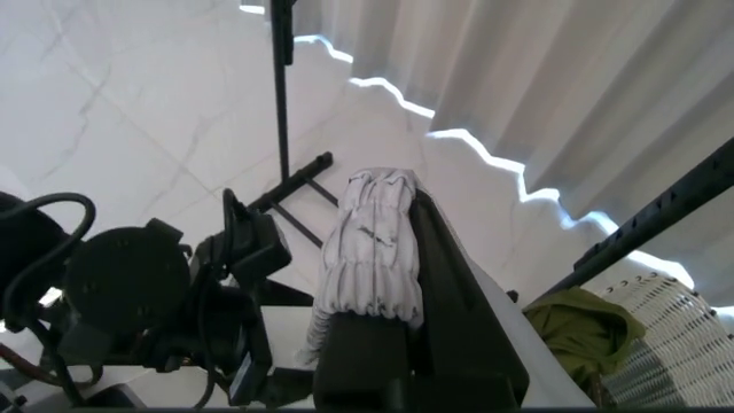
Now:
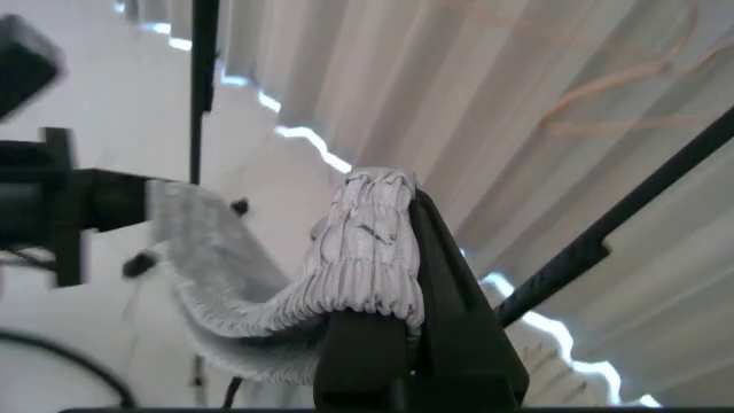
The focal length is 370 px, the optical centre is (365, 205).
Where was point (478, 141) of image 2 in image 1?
[574, 65]
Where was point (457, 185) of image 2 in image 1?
[548, 118]
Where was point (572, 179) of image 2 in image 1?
[697, 95]
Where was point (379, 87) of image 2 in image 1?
[456, 20]
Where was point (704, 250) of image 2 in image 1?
out of view
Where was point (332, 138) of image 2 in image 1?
[407, 85]
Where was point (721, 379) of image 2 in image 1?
out of view
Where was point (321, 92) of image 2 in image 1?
[394, 35]
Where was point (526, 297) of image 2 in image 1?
[646, 222]
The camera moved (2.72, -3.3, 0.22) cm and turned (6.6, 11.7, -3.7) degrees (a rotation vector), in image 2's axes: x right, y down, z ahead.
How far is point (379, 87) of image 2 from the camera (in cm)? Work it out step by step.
In image 1: (456, 20)
Lens distortion: small
Corrected for the turn = (456, 20) rotated by (-6.6, -11.7, 3.7) degrees = (386, 79)
Disparity in y = 79 − 87 = -8 px, too small to triangulate
Depth by eye ≈ 128.3 cm
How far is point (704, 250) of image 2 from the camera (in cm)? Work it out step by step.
In image 1: out of view, so can't triangulate
Depth by eye ≈ 93.3 cm
